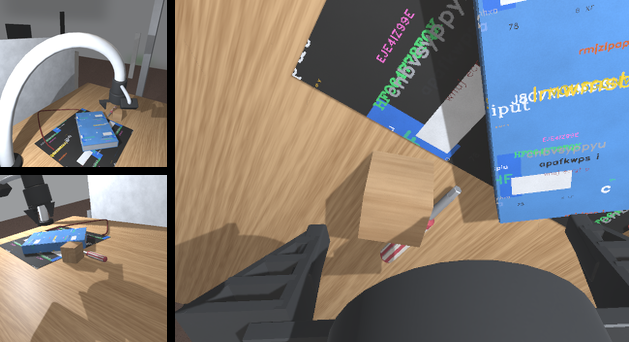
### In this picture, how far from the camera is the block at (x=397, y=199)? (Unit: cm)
roughly 23.7 cm

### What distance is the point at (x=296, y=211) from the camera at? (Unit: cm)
roughly 32.8 cm

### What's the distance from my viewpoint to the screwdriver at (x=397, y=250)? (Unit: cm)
roughly 33.1 cm

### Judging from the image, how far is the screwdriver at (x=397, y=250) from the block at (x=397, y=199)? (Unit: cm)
roughly 11.0 cm

